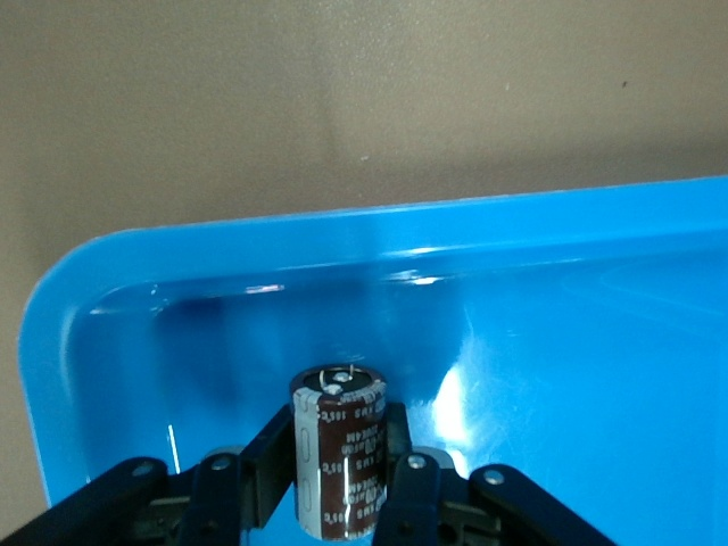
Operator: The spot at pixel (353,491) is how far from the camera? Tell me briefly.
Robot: About 13.1 centimetres from the camera.
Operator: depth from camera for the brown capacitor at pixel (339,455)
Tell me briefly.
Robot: Maybe 12.8 centimetres.
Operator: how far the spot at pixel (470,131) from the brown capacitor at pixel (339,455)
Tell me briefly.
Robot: Estimated: 11.0 centimetres.
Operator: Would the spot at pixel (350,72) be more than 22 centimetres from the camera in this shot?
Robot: Nope.
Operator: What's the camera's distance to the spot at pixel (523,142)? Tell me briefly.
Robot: 14.6 centimetres or so.
